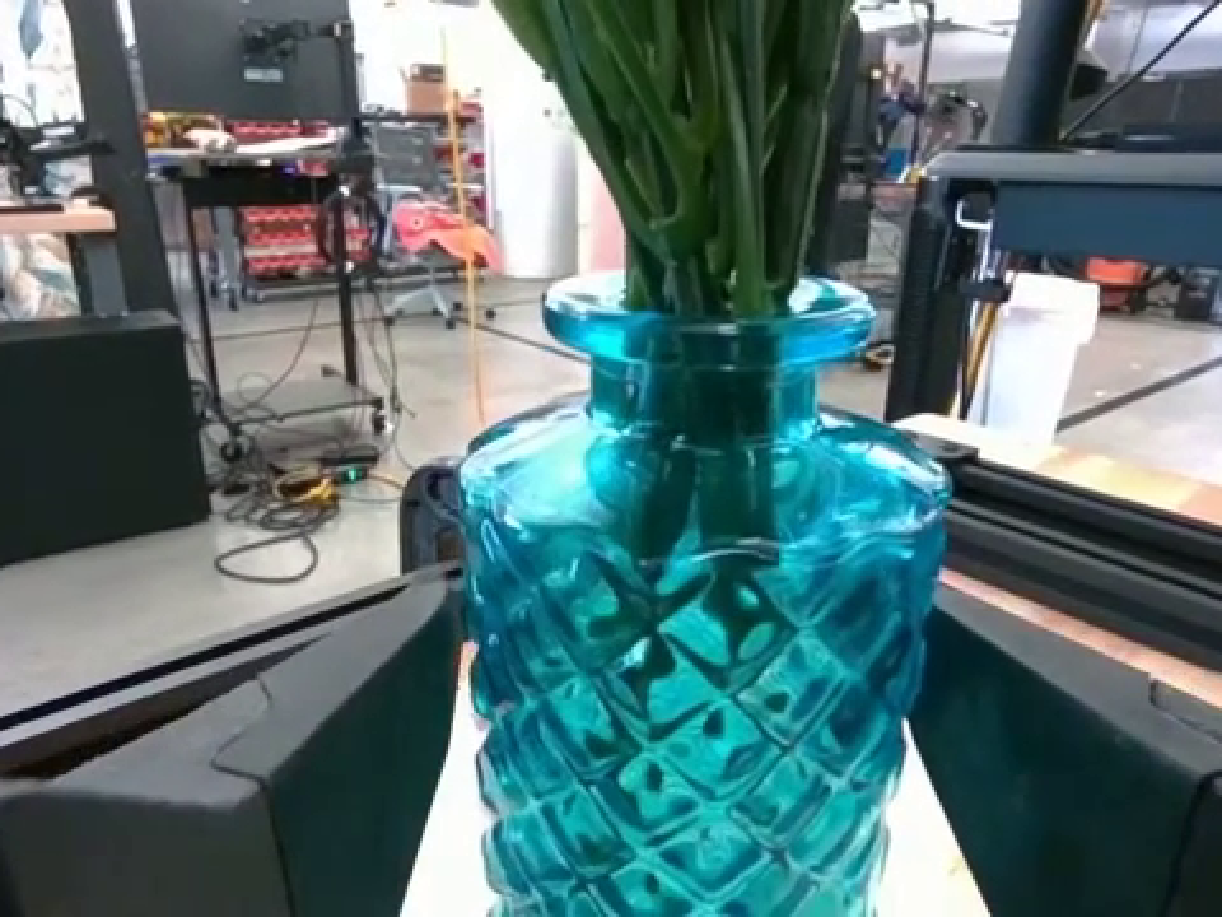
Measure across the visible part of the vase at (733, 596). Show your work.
Physical size: about 5.0 cm
Opposite edges: (469, 596), (930, 596)
Size in the image = 930 - 469 = 461 px
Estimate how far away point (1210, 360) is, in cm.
407.9
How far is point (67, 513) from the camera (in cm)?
210.0
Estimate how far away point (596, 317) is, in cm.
8.4
